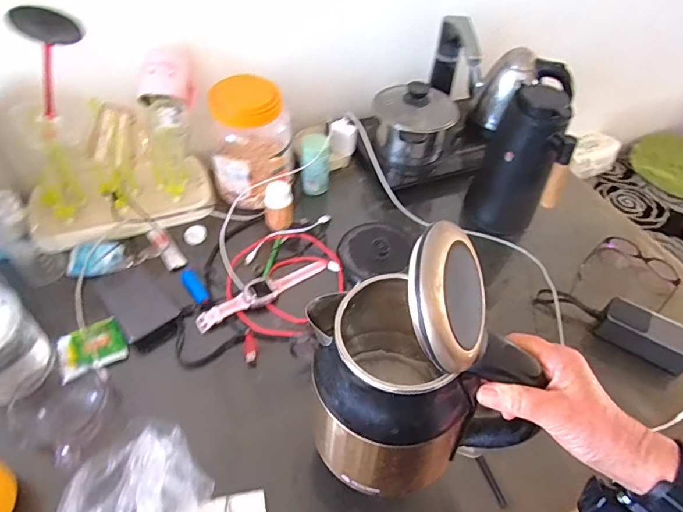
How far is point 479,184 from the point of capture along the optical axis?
2.825 ft

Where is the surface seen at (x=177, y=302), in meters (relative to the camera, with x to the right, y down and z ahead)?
(-0.266, 0.075, 0.753)

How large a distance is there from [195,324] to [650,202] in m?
1.379

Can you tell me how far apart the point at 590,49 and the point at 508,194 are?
1347 mm

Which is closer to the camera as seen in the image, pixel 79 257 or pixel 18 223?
pixel 18 223

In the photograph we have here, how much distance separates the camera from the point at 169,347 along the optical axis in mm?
689

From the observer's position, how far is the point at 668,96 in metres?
1.720

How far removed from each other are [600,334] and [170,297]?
686 millimetres

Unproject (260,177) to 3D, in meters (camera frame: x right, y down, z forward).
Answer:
(-0.150, -0.146, 0.860)

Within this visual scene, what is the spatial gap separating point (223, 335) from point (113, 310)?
17.7 centimetres

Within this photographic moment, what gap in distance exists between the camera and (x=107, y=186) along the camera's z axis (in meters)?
0.796

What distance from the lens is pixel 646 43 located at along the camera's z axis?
1688 millimetres

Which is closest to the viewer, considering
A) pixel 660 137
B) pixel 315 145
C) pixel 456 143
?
pixel 315 145

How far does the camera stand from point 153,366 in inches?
26.46

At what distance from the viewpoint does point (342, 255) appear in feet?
2.608

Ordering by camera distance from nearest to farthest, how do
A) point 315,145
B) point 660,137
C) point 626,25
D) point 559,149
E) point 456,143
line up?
point 559,149
point 315,145
point 456,143
point 660,137
point 626,25

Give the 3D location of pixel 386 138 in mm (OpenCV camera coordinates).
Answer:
(89, -235, 925)

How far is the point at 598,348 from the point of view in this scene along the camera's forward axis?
2.398 feet

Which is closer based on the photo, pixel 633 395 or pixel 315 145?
pixel 633 395

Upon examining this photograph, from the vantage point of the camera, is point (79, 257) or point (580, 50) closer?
point (79, 257)

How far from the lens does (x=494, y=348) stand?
0.358m

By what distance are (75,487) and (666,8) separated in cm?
210.2

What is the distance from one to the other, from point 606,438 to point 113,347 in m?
0.610
